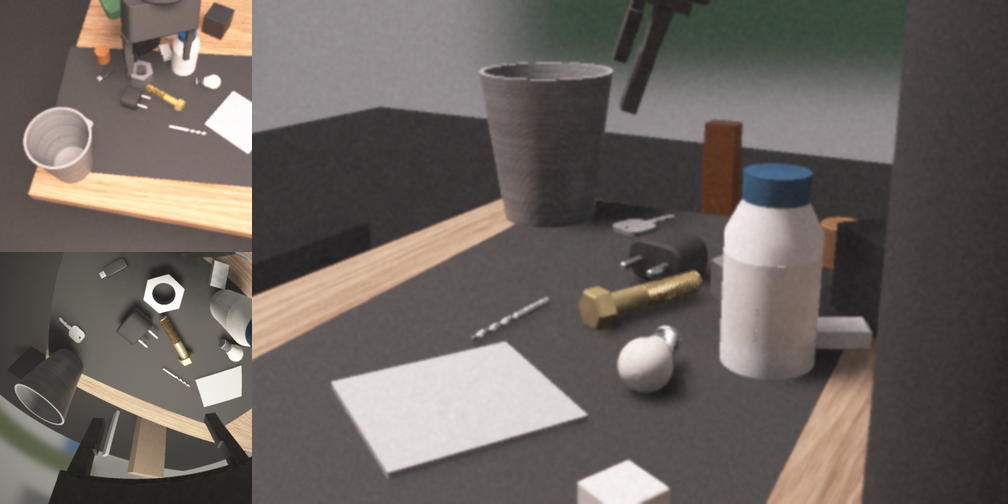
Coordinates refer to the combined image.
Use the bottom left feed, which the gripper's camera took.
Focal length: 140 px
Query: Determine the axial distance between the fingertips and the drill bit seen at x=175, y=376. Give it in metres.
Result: 0.122 metres
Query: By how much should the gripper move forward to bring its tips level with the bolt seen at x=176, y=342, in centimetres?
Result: 9.2 centimetres
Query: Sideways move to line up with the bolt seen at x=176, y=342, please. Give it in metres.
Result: right: 0.034 metres
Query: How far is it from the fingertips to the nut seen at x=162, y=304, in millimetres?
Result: 117 millimetres
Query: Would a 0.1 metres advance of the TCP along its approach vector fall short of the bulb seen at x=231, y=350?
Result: no
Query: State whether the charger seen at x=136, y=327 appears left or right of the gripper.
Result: left
